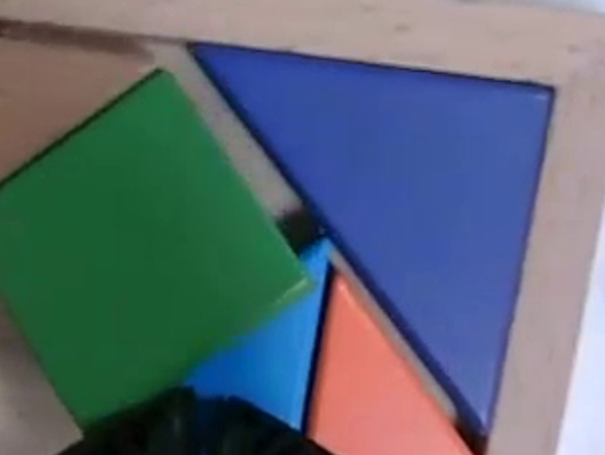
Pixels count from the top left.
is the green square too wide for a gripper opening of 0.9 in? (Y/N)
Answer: Y
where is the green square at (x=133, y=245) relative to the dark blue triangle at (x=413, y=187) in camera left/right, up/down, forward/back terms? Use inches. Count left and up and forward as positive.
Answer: [+1.4, -0.3, +0.0]
